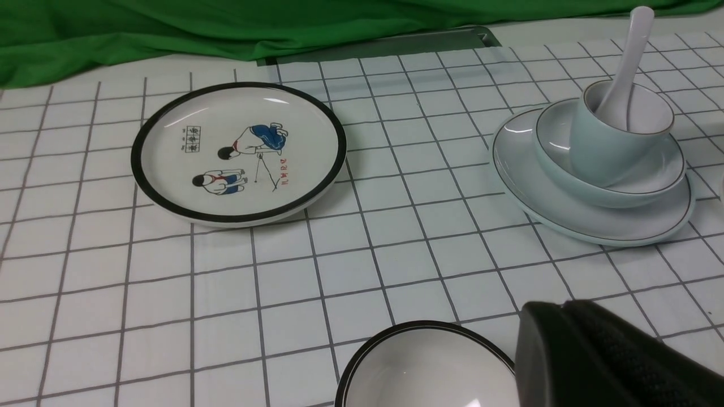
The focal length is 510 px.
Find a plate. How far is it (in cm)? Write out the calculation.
Position in the image: (240, 148)
Edge pixels: (131, 154), (345, 154)
Size in the image = 345 - 131 = 214 px
Real size ~ 18.6 cm
Distance from the camera = focal length * real size / size in the image = 510 * 18.6 / 214 = 44.3 cm
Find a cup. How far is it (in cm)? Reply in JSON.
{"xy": [609, 148], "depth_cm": 41.1}
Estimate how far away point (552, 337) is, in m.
0.098
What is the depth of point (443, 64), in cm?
60.1
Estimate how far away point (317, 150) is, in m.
0.479
